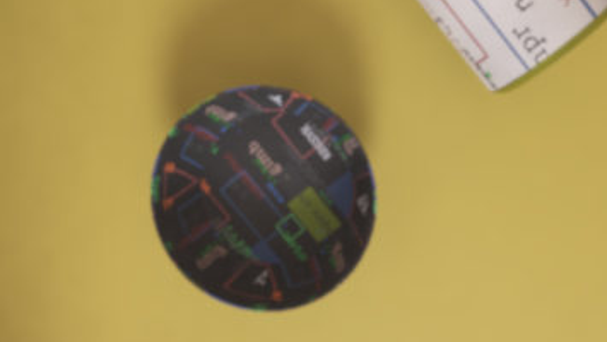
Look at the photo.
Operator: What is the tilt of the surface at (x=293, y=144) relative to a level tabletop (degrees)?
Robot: about 0 deg
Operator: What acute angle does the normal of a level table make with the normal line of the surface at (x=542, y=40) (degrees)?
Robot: about 16 deg
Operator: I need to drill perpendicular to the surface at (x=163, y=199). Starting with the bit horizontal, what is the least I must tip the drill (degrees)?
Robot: about 7 deg
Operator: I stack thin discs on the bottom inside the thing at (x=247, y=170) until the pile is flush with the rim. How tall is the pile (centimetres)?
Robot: about 4.7 cm
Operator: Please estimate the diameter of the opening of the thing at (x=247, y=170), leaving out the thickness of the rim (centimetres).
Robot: about 12.2 cm
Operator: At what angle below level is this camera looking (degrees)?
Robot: about 80 deg
